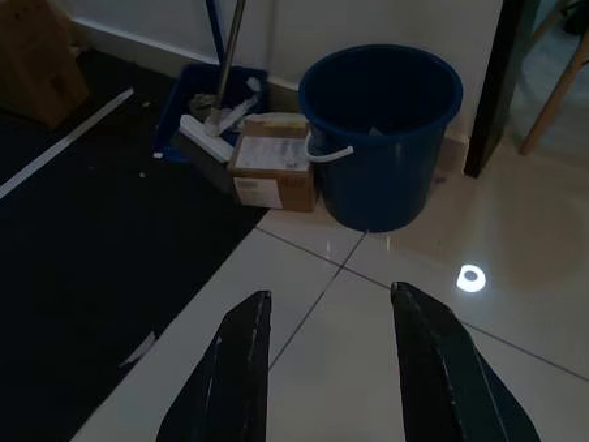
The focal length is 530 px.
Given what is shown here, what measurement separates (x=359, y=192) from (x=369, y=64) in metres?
0.246

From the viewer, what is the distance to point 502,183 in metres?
1.102

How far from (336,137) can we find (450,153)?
346 millimetres

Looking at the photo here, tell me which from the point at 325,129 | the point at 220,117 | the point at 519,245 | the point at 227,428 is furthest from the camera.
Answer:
the point at 220,117

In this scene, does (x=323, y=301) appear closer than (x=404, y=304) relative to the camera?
No

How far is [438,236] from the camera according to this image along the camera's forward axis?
102.6 cm

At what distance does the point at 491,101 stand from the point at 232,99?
586 mm

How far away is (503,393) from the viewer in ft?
0.251

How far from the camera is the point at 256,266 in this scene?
1009 mm

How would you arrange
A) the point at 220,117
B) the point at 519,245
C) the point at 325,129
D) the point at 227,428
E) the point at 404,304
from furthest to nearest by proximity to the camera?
the point at 220,117 > the point at 519,245 > the point at 325,129 > the point at 404,304 > the point at 227,428

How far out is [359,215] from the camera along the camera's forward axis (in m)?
1.015

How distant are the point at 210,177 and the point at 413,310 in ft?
3.591

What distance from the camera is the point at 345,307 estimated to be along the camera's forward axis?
0.941 metres

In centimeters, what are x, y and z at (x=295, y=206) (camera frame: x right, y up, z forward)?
(0.3, 2.8, 108.0)

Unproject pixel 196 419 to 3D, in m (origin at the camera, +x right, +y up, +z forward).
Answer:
(-0.013, -0.027, 0.072)

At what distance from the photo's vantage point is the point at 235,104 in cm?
127.6

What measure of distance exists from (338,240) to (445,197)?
0.791ft

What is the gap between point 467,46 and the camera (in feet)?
3.094

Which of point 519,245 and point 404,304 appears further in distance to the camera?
point 519,245

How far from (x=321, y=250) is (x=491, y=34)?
1.563 ft

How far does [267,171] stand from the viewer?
1017 millimetres

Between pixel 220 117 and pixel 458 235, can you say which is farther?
pixel 220 117

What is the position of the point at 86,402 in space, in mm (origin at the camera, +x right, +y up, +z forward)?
(-339, -297, 863)
